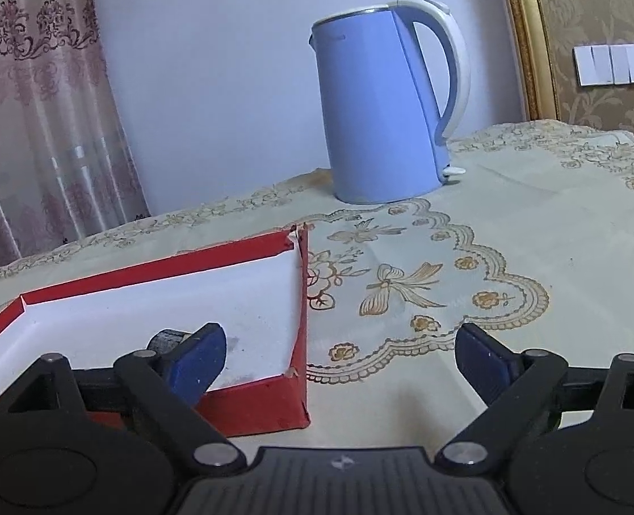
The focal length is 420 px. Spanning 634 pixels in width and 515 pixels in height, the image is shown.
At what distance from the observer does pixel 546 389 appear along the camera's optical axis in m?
0.07

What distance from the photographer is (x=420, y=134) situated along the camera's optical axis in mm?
465

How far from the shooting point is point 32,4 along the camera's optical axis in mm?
950

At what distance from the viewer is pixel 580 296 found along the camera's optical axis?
0.754 feet

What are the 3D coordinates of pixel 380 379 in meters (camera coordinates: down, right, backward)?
(0.066, 0.033, -0.219)

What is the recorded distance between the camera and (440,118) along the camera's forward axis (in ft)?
1.52

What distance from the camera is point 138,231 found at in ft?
2.05

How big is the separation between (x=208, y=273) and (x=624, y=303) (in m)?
0.32

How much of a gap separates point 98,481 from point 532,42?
0.97 meters

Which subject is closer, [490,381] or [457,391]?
[490,381]

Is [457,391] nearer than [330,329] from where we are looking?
Yes

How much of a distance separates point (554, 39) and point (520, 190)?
1.893ft

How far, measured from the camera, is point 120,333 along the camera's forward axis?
0.32 m

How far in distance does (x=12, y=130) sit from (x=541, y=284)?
4.142 feet

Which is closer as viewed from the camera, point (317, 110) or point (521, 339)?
point (521, 339)

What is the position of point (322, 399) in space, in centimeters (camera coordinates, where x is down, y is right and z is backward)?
(7.5, 0.2, -21.6)

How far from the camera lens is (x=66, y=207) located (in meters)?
1.16

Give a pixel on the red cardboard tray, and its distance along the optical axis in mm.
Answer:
[254,408], 190 mm
